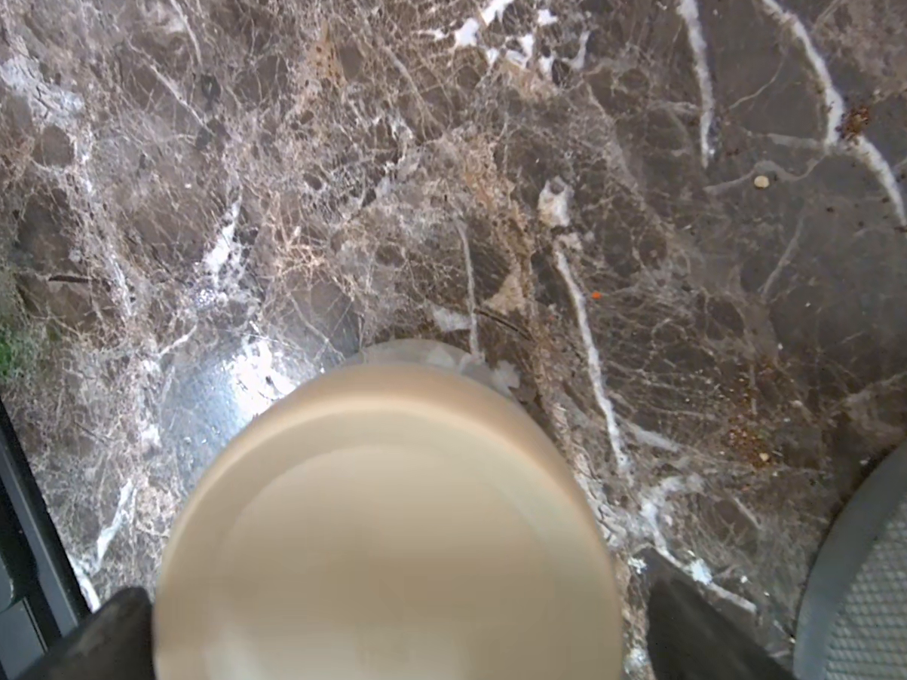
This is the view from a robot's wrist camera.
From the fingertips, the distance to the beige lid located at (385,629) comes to 1.3 centimeters.
